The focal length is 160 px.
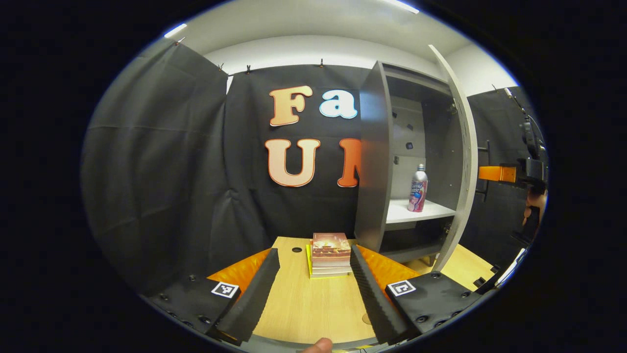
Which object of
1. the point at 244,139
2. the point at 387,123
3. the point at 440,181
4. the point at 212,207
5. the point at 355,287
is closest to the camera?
the point at 387,123

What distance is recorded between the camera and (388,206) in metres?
0.431

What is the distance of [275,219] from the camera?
98.1cm

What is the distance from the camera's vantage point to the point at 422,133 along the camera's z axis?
67.6cm

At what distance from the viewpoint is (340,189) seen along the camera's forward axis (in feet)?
2.968

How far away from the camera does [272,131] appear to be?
2.991 ft

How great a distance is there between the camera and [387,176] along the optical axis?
42.8 cm

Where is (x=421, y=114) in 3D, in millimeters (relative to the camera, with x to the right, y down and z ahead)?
(621, -416, 661)

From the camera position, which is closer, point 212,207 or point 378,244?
point 378,244

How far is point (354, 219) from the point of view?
0.917 metres

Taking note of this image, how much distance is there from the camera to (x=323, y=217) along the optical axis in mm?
933

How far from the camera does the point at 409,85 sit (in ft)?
1.419

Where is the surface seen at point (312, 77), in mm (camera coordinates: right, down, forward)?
(2, -793, 867)

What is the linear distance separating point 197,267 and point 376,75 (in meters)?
1.335

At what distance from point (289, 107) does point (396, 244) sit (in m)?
1.048

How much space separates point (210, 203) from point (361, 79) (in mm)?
1343

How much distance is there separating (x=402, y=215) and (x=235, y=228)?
36.69 inches

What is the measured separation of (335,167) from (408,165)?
0.417 metres

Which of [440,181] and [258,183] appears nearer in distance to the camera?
[440,181]

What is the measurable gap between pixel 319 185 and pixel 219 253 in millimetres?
802

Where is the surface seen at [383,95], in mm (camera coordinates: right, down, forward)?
(230, -307, 399)

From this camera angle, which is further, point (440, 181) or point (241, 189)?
point (241, 189)

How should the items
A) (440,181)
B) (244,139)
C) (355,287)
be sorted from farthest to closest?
(244,139) > (440,181) > (355,287)
